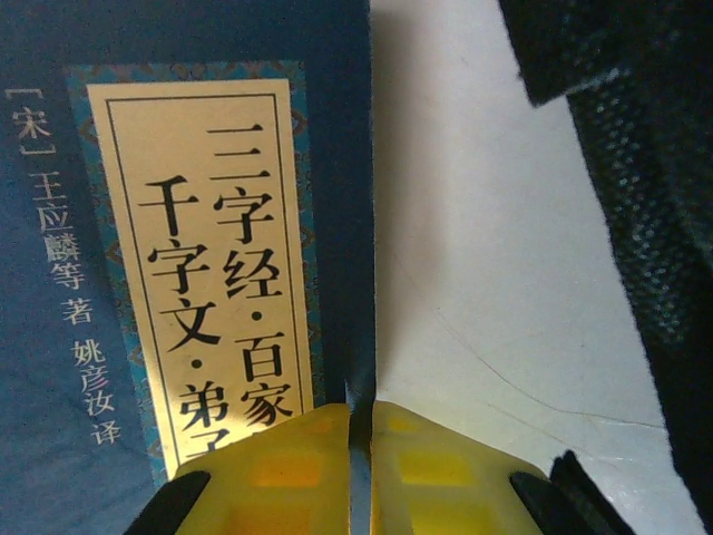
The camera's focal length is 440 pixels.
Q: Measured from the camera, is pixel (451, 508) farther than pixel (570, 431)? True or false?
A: False.
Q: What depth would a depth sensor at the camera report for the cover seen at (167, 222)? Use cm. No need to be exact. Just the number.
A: 7
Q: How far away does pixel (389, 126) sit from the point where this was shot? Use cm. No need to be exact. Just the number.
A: 8
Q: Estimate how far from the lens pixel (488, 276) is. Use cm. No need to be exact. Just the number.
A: 8
